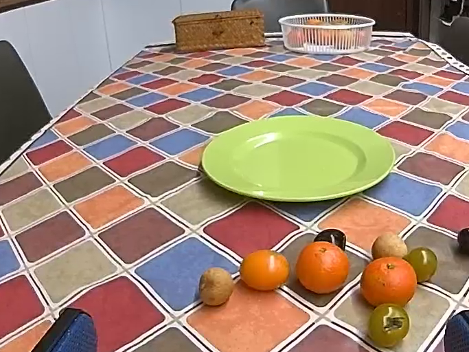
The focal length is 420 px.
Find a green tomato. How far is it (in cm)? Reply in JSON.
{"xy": [387, 325], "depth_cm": 25.2}
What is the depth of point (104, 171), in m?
0.51
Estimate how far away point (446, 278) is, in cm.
31.3
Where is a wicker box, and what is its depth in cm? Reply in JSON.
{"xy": [224, 27], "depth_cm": 110.2}
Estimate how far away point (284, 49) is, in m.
1.08
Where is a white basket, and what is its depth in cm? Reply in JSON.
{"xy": [307, 34], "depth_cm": 99.1}
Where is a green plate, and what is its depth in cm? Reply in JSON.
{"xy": [281, 157], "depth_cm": 50.2}
